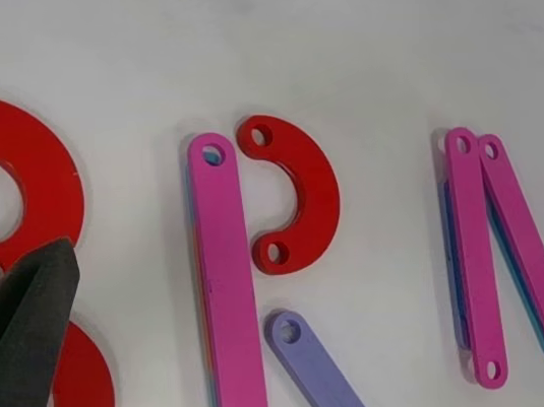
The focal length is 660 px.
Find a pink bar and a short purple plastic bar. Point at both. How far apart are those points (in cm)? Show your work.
Pink bar: pixel (214, 178), depth ≈ 26.1 cm
Short purple plastic bar: pixel (291, 337), depth ≈ 27.8 cm
Offset across the image ≈ 7.2 cm
Depth offset = 27.8 - 26.1 = 1.7 cm
Total distance = sqrt(offset across the image^2 + depth offset^2) = sqrt(7.2^2 + 1.7^2) = 7.4 cm
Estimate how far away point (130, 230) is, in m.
0.252
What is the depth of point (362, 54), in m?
0.321
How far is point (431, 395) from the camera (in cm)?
31.4
